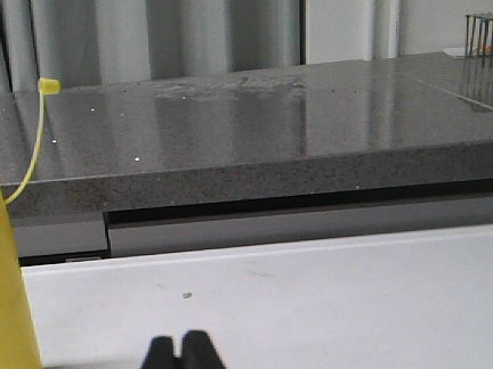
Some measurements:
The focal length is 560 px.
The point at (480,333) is 0.000m above the tabletop.
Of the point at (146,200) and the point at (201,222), the point at (201,222) is lower.
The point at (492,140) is 0.094m above the tabletop.
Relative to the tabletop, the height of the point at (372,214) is 0.020m.
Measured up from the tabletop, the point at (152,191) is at 0.075m.
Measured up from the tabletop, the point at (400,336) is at 0.000m.
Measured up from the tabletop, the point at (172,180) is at 0.086m.
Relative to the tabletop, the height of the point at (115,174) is 0.096m.
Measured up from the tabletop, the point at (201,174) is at 0.089m.
